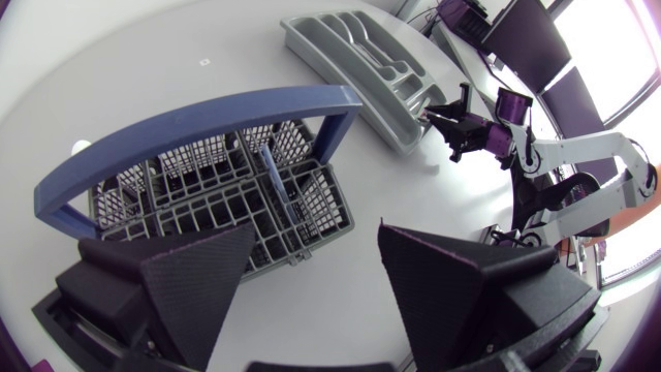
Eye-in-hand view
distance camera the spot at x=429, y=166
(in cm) 43.6 cm
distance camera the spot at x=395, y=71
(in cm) 45.6 cm
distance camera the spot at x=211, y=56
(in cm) 37.4 cm
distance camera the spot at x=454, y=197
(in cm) 42.8 cm
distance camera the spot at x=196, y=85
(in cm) 33.9 cm
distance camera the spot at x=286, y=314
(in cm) 24.9 cm
